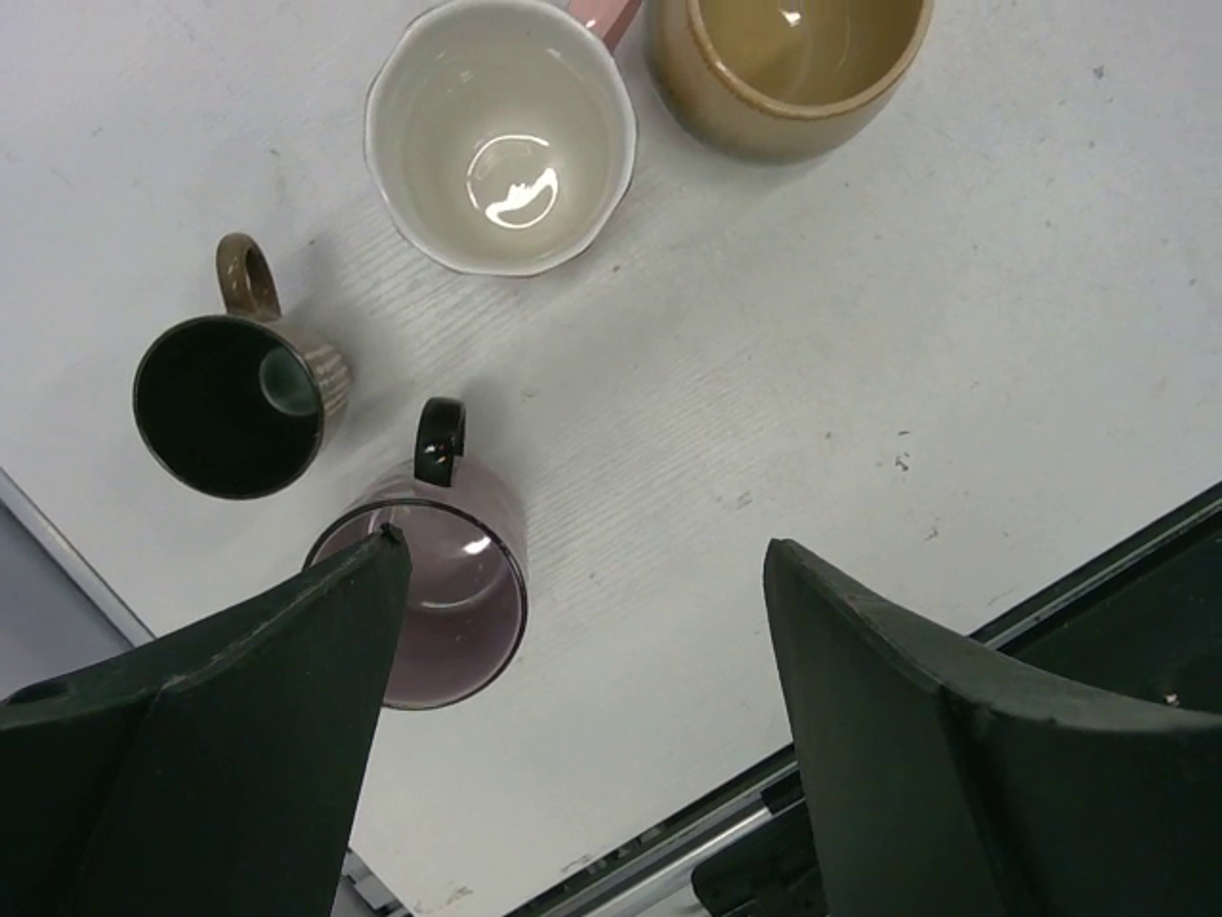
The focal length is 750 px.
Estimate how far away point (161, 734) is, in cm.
7.1
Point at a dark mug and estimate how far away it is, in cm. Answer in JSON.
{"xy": [239, 396], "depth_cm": 32.6}
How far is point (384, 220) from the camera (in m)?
0.34
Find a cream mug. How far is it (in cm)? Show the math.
Position in the image: (478, 71)
Edges: (365, 138), (634, 138)
Apparent span = 634 - 365 = 269 px
Real span ≈ 8.3 cm
Distance = focal length * real span / apparent span = 750 * 8.3 / 269 = 23.1 cm
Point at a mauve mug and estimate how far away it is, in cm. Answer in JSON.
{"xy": [472, 606], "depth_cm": 37.1}
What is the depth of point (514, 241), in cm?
33.9
